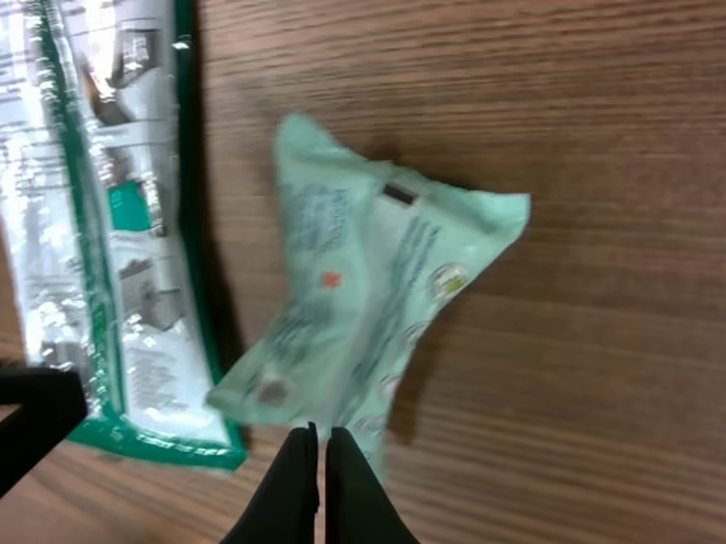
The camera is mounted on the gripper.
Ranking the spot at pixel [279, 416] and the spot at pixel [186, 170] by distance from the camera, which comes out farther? the spot at pixel [186, 170]
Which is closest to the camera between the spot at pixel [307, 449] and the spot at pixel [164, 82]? the spot at pixel [307, 449]
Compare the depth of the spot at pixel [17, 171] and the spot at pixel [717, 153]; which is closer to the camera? the spot at pixel [717, 153]
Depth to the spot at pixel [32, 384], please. 133 millimetres
